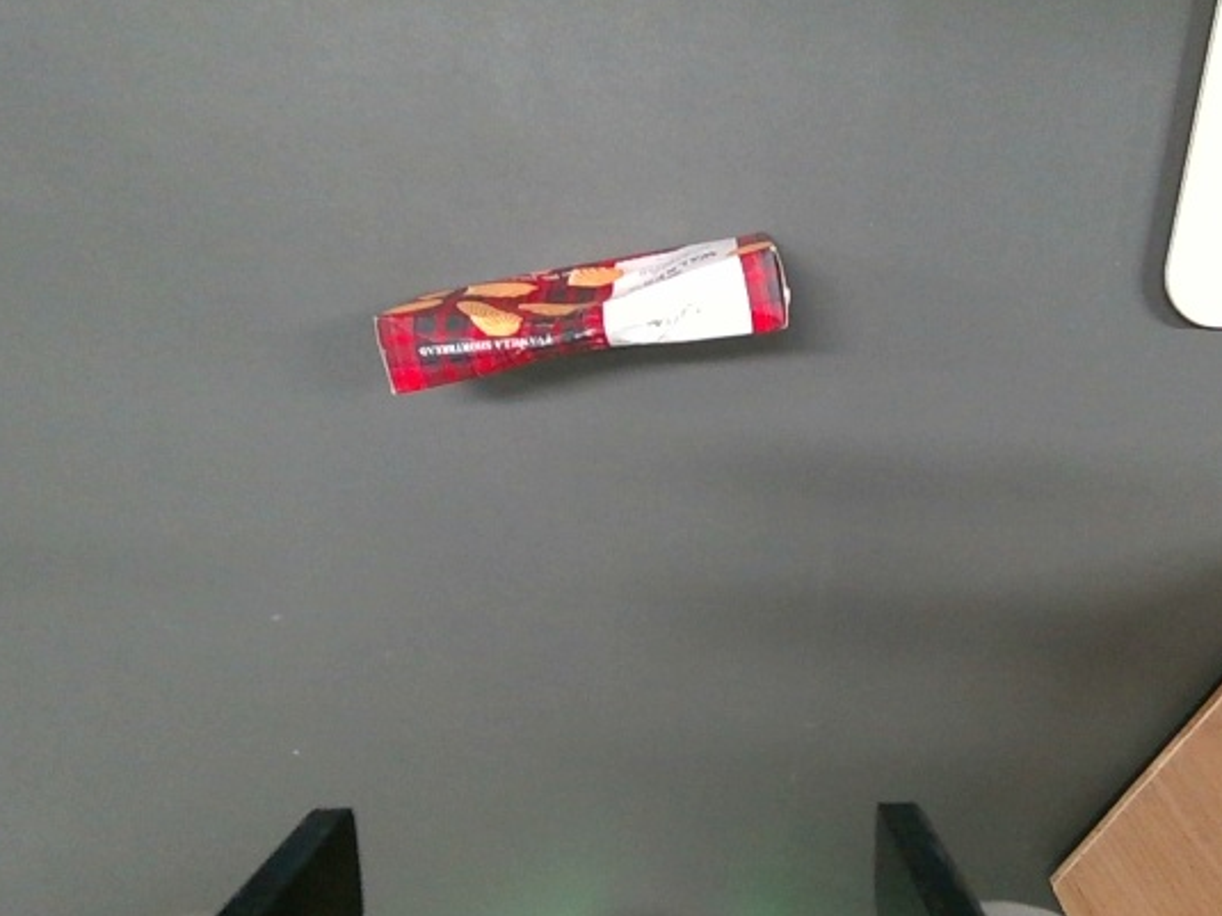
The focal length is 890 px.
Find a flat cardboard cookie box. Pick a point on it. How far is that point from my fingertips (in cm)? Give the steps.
Where the fingertips would meet: pixel (610, 814), depth ≈ 16.3 cm
Flat cardboard cookie box: pixel (583, 314), depth ≈ 44.8 cm
Ahead = object depth - fingertip depth = 44.8 - 16.3 = 28.5 cm
Right of the fingertips ≈ -3.5 cm
Down from the fingertips ≈ -16.2 cm
Straight-line distance = sqrt(ahead^2 + right^2 + down^2) = sqrt(28.5^2 + (-3.5)^2 + (-16.2)^2) = 33.0 cm
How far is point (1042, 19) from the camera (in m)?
0.489
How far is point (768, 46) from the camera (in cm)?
49.9
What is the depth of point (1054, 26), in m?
0.489
